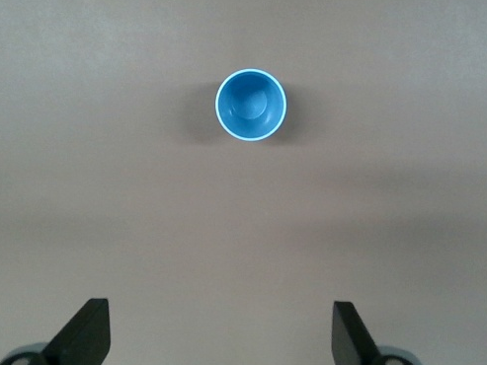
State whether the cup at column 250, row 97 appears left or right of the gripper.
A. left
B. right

B.

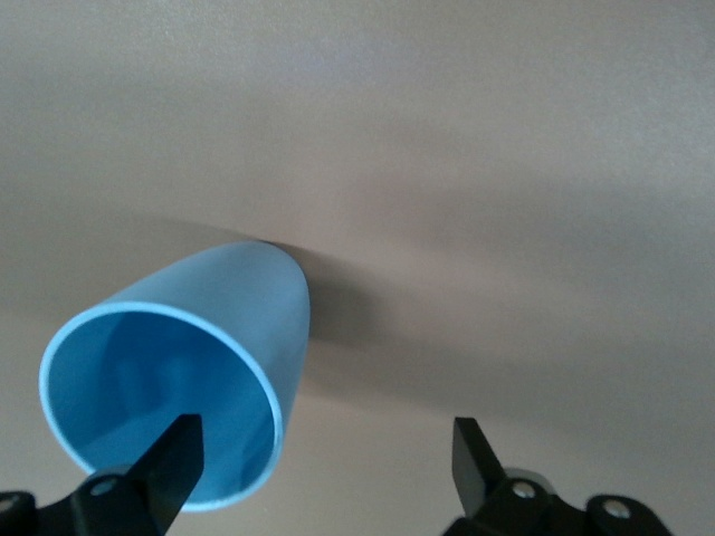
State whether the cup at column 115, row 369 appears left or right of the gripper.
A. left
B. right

A.

